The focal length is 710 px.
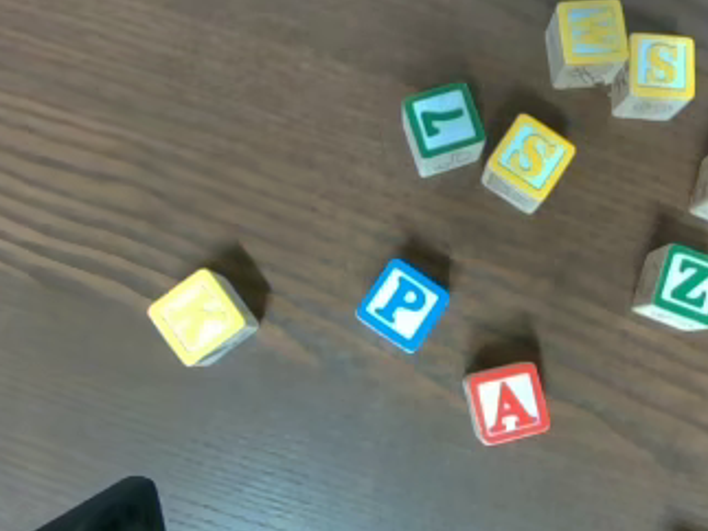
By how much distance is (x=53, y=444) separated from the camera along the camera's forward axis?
13.22 inches

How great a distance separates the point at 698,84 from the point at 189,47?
25.1 centimetres

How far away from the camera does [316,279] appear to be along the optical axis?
337 millimetres

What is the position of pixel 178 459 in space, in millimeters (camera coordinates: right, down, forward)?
(-77, 87, 330)

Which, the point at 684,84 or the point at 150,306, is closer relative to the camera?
the point at 684,84

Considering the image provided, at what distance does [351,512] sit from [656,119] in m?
0.235

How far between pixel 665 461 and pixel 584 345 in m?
0.065

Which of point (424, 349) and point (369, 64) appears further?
point (369, 64)

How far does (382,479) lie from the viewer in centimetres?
32.2

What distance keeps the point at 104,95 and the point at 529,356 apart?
23.6 cm

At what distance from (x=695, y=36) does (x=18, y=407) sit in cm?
36.7

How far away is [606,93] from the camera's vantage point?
1.110ft

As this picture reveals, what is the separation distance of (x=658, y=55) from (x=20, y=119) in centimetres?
29.9

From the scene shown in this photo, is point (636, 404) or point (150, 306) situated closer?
point (636, 404)

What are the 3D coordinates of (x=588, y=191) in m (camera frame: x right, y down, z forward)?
(0.113, -0.036, 0.333)

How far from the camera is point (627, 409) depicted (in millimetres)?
317

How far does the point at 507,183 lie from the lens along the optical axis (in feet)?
1.015

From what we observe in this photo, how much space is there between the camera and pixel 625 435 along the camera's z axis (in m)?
0.316

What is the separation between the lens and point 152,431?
1.093 feet

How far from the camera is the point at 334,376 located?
0.330 meters

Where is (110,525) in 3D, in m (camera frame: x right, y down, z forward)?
(-0.029, 0.031, 0.090)
